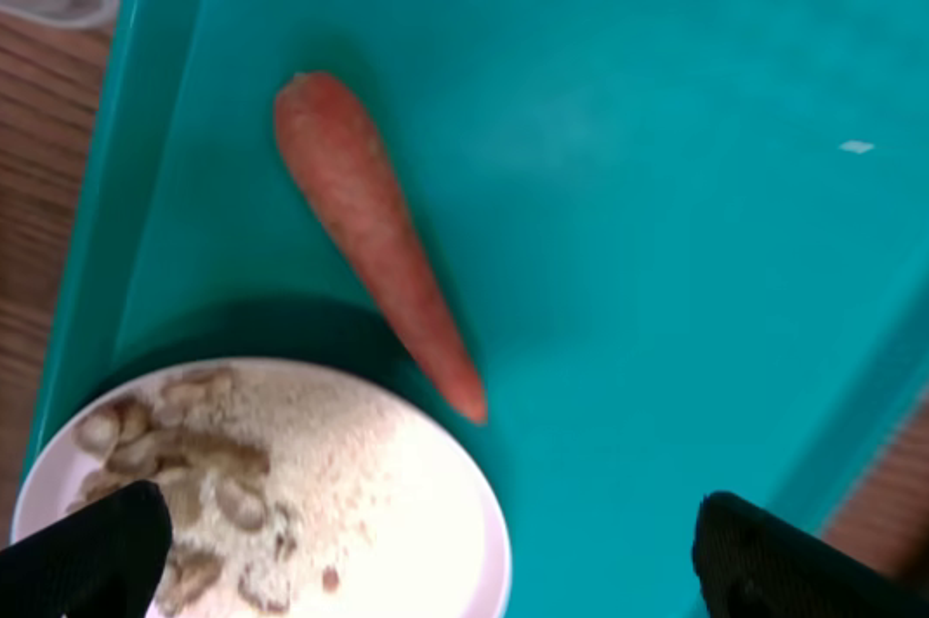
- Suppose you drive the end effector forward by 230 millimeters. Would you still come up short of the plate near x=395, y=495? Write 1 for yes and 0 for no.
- 0
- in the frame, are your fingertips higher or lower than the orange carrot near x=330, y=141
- In the frame, the fingertips appear lower than the orange carrot near x=330, y=141.
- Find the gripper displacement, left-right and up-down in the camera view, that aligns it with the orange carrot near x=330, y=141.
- Move 28 millimeters to the left and 46 millimeters up.
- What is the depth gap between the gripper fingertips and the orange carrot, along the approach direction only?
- 92 millimeters.
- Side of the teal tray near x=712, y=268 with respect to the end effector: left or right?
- Right for the teal tray.
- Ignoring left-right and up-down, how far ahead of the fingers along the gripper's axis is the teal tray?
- Approximately 121 millimeters.
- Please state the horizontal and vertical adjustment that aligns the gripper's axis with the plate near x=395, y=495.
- The in-plane displacement from the gripper axis to the plate near x=395, y=495 amounts to 14 millimeters to the left and 89 millimeters down.
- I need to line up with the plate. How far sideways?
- About 14 millimeters to the left, I think.
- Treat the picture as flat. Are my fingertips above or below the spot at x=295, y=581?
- The fingertips appear above the spot at x=295, y=581 in the picture.
